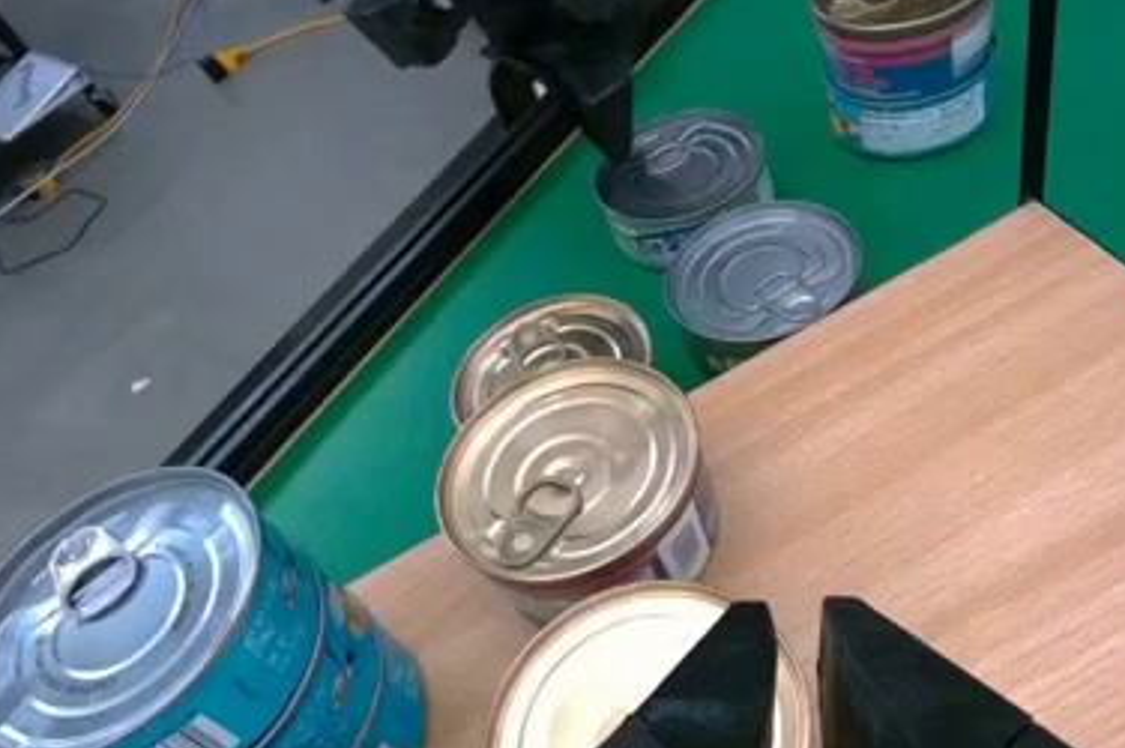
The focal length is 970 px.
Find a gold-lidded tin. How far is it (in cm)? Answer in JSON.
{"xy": [572, 483], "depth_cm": 29.2}
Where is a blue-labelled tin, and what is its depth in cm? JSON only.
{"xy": [154, 674], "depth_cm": 22.4}
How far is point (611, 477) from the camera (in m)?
0.290
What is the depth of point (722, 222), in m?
0.439
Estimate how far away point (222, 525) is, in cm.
24.7
